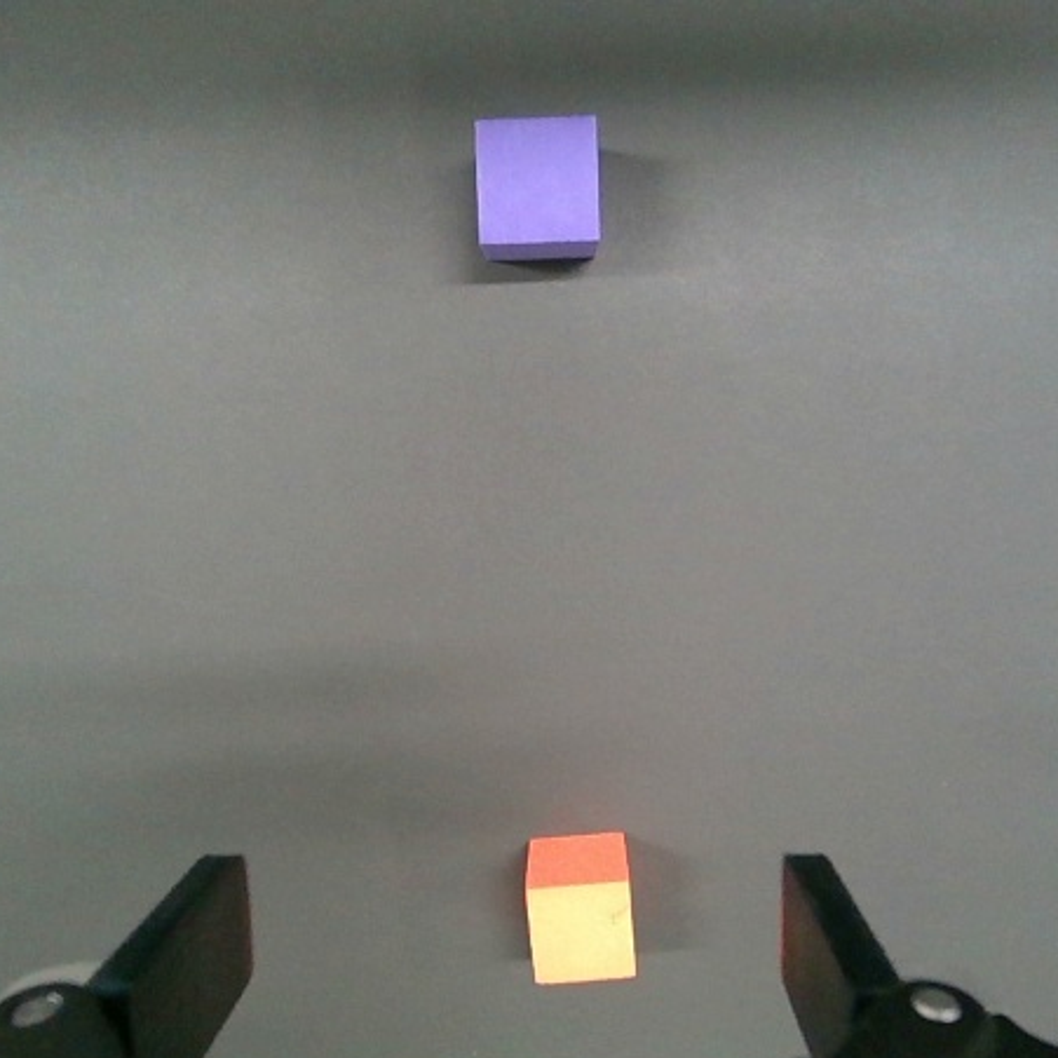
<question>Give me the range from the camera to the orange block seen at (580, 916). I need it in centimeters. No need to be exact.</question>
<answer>It's 52 centimeters away.</answer>
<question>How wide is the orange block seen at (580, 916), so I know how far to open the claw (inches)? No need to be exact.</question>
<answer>2 inches</answer>
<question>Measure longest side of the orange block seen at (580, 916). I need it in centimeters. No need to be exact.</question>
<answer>I'd guess 8 centimeters.</answer>
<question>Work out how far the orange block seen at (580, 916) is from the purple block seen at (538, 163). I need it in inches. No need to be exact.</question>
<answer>Best guess: 16 inches.</answer>
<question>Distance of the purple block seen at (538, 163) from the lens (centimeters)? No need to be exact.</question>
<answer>Around 46 centimeters.</answer>
